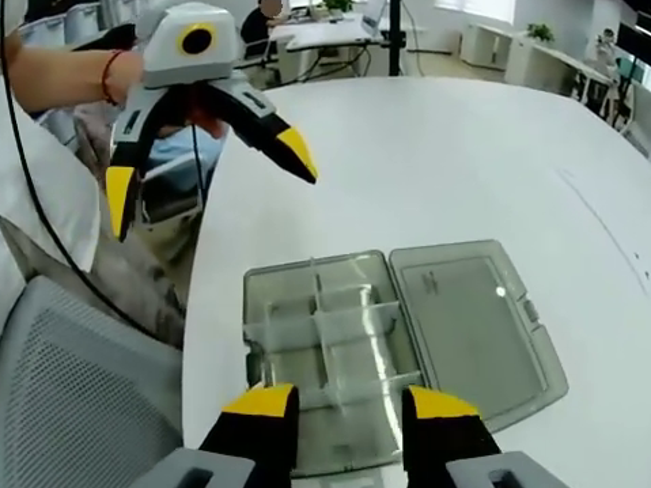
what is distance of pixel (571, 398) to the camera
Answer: 6.2 inches
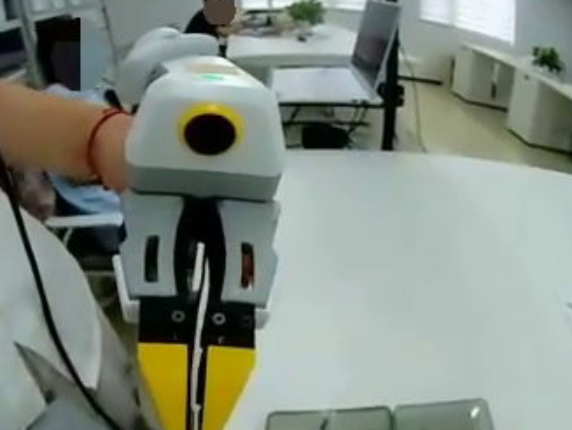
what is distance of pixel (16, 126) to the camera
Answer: 9.2 inches
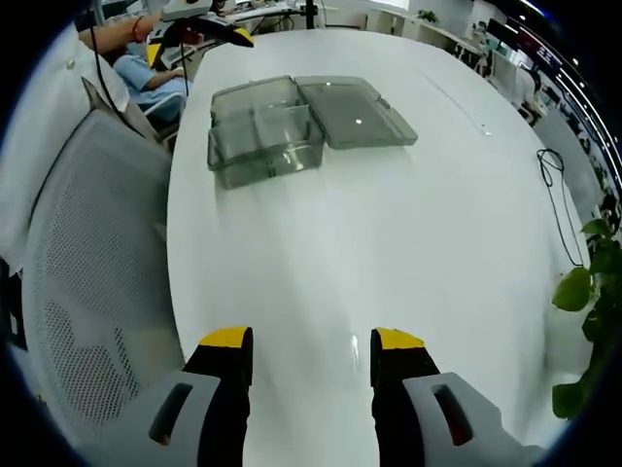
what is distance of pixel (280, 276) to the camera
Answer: 7.0 inches
